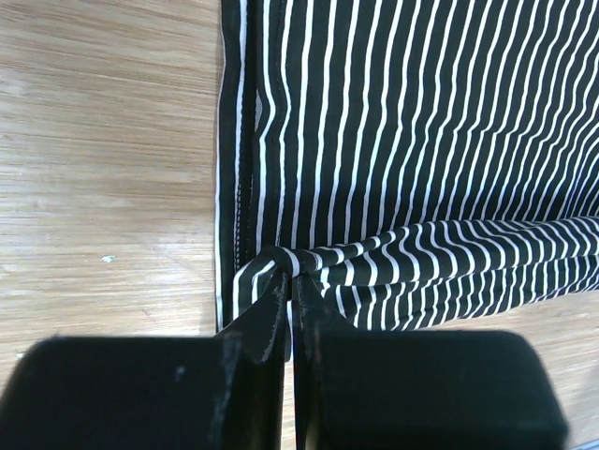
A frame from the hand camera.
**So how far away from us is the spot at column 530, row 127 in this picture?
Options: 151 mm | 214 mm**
214 mm

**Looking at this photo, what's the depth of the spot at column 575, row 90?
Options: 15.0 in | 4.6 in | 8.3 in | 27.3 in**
8.3 in

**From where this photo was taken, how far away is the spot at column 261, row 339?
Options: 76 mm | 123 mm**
76 mm

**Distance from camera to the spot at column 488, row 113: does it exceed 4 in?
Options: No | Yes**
Yes

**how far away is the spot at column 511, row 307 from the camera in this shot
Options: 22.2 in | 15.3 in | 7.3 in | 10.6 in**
10.6 in

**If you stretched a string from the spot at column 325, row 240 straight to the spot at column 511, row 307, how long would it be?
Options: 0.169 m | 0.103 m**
0.169 m

